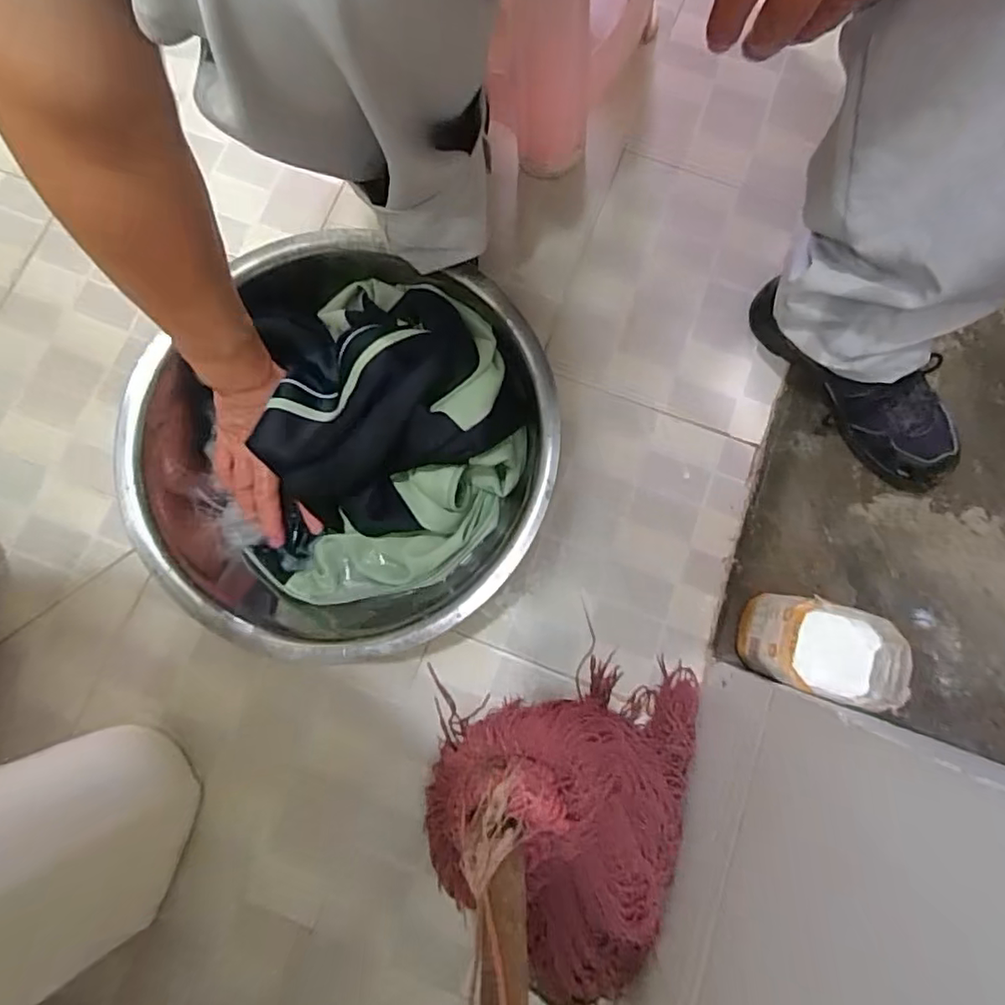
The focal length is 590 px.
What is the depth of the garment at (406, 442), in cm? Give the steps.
Edge pixels: (371, 278), (371, 601)
Physical size ≈ 30.4 cm
Size in pixels = 601 - 278 = 323 px
Distance from the camera = focal length × physical size / size in pixels = 590 × 30.4 / 323 = 55.5 cm
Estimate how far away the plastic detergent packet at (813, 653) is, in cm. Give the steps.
Edge pixels: (738, 621), (911, 678)
Physical size ≈ 16.8 cm
Size in pixels = √((911 - 738)² + (678 - 621)²) = 182 px
Distance from the camera = focal length × physical size / size in pixels = 590 × 16.8 / 182 = 54.5 cm
